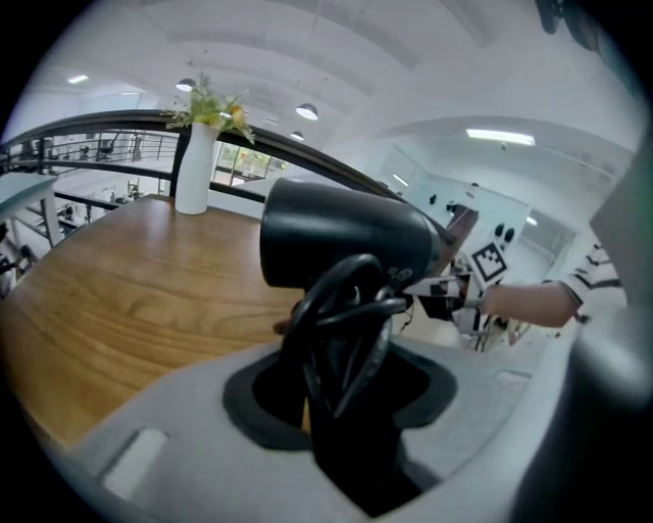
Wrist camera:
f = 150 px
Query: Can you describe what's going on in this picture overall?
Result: A black hair-dryer-like object with its cord bundled around it is close to the camera, above a wooden tabletop with a white vase of flowers. Someone's arm reaches in from the right, near a black and white square marker. Behind them is a bright, white indoor space with railings and ceiling lights.
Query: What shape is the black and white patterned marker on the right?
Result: Square
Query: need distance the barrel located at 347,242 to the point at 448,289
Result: 235 mm
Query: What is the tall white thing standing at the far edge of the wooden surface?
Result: A vase holding flowers and greenery
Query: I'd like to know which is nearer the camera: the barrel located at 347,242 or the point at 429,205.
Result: The barrel located at 347,242
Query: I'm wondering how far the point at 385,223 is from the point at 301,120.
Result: 6475 mm
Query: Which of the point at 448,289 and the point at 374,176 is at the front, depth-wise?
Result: The point at 448,289
